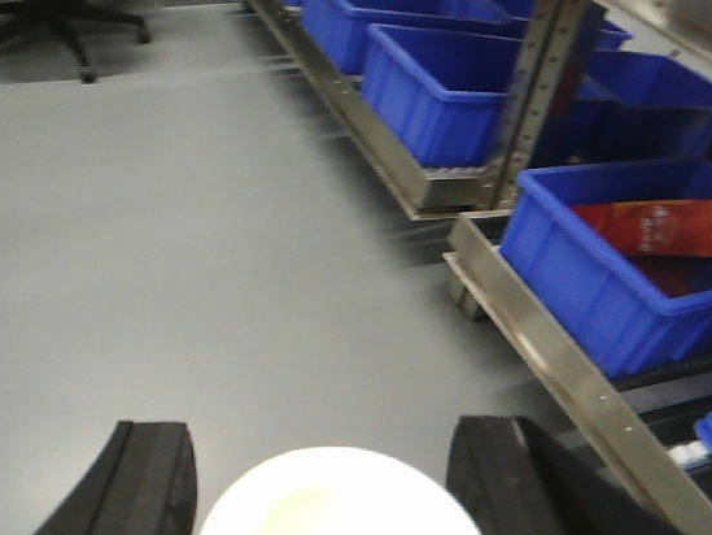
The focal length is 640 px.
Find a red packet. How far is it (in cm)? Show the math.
Location: (664, 227)
Edges: (653, 200), (653, 255)
Span in the image = 255 - 200 = 55 px
Actual span ≈ 10.1 cm
Depth = focal length × actual span / span in the image = 640 × 10.1 / 55 = 117.5 cm
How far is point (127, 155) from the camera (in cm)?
201.7
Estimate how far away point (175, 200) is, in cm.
184.9
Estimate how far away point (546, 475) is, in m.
0.105
